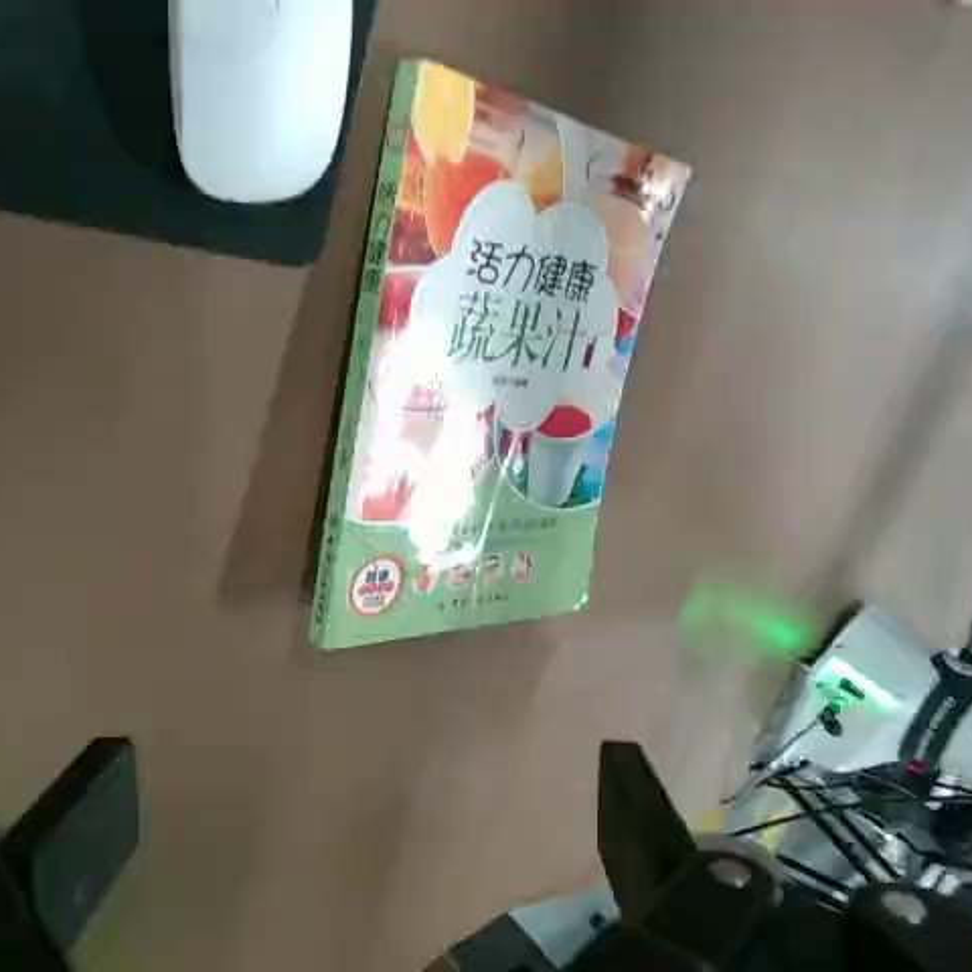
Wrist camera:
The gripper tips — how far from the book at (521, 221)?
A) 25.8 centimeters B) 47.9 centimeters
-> A)
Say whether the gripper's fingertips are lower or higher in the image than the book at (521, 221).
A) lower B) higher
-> A)
